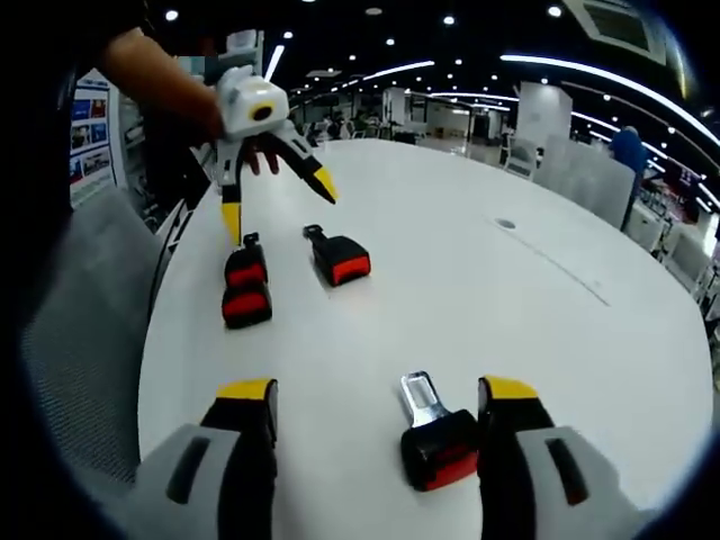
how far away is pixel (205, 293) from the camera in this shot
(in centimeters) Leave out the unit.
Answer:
24.9
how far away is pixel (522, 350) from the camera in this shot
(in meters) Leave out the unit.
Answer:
0.183
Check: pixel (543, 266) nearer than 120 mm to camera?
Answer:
no
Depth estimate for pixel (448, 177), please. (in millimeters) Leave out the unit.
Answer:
662
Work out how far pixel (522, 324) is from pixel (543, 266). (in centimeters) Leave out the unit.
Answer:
15.0
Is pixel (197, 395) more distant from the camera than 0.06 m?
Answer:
yes
